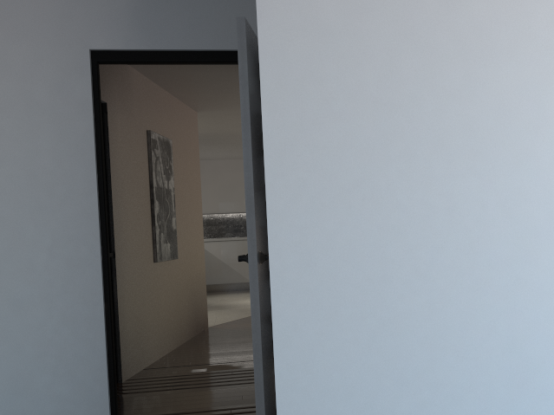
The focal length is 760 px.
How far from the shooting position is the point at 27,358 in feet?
13.9

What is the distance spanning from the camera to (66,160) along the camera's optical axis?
14.0 feet

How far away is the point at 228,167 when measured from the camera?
15.0m

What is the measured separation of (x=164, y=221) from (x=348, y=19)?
471 cm

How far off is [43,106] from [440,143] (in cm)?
237

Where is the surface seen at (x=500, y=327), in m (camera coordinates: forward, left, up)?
(2.73, -0.83, -0.44)

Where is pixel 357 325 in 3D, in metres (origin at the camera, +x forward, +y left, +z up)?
(2.79, -0.30, -0.43)

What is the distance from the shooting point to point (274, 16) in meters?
2.85

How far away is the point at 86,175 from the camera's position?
14.1 ft

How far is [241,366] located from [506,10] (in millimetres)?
4172

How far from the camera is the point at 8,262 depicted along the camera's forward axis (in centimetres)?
425

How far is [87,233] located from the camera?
14.0 feet

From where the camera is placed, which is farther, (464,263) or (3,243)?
(3,243)

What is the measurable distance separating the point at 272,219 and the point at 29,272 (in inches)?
76.0

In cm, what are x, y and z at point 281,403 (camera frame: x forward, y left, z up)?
(281, -2, -72)

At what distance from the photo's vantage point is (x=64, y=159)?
4283 millimetres

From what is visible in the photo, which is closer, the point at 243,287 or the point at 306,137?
the point at 306,137

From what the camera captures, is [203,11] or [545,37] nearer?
[545,37]

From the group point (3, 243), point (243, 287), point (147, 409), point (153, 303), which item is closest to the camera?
point (3, 243)

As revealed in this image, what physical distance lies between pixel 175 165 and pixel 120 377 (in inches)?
105

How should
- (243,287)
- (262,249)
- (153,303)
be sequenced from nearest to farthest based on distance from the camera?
(262,249) < (153,303) < (243,287)

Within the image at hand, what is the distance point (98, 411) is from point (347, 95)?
7.88ft

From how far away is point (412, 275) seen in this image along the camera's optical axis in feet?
9.10
